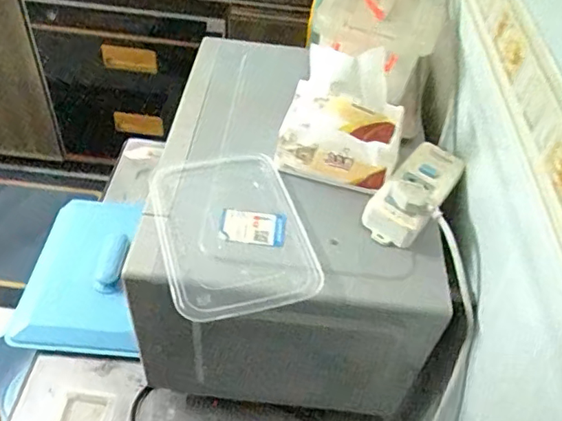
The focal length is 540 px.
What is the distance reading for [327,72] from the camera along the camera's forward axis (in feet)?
1.91

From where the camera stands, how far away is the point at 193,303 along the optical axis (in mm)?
504

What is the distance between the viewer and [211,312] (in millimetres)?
491

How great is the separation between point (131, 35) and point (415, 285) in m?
1.30

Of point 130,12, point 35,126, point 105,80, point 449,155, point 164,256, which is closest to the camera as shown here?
point 164,256

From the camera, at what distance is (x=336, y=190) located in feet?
2.02

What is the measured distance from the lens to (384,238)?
21.97 inches

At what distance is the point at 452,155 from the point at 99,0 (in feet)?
4.05

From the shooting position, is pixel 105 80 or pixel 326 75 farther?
pixel 105 80

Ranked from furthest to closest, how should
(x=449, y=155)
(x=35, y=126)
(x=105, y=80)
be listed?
(x=35, y=126) > (x=105, y=80) > (x=449, y=155)

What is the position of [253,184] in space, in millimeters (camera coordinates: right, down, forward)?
(-31, -30, 616)

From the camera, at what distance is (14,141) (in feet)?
6.27

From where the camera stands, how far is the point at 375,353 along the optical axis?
591 millimetres

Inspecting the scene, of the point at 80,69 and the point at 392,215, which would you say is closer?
the point at 392,215

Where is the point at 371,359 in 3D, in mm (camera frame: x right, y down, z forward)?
(101, 166, 602)

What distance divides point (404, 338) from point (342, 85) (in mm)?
273

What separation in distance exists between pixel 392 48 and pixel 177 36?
1.01 metres

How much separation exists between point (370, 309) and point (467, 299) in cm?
10.1

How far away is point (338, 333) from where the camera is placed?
56.2 centimetres

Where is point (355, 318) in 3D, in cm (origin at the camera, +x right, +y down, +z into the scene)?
(7.4, 10.8, 53.9)

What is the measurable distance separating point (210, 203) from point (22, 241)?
1.70m

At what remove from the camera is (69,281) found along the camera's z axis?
82.3cm
